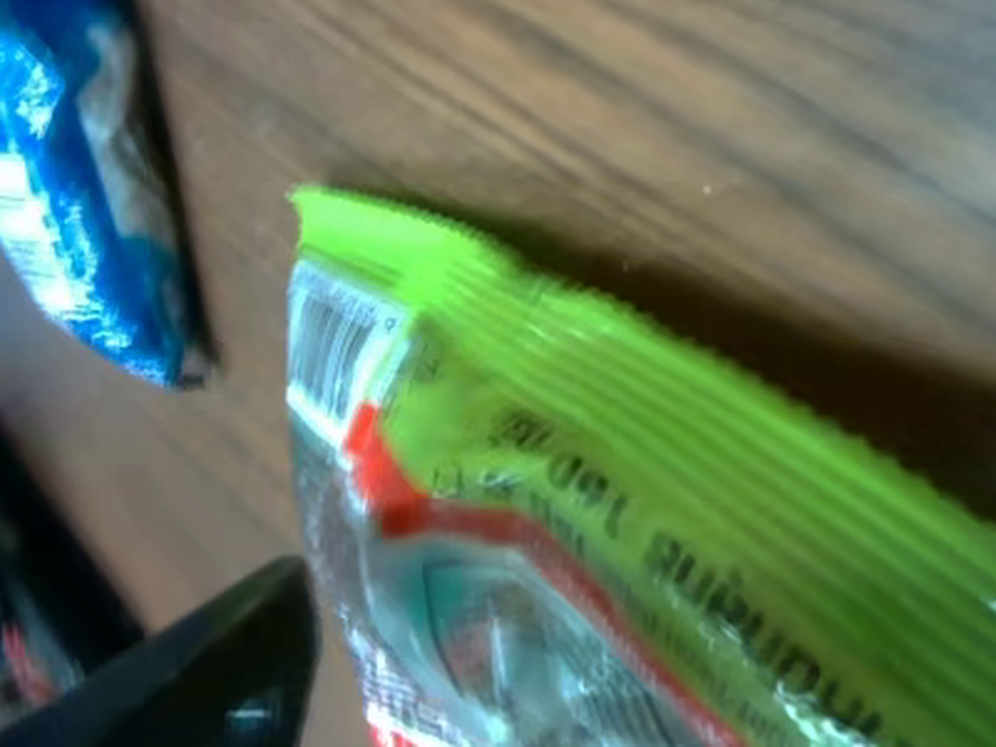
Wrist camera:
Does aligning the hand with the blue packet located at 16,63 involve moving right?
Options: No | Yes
No
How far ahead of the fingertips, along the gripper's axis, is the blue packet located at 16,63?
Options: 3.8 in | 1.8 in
3.8 in
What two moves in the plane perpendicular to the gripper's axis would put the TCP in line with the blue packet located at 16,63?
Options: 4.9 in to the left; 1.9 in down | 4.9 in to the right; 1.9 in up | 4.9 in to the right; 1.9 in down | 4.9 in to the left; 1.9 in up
4.9 in to the left; 1.9 in up
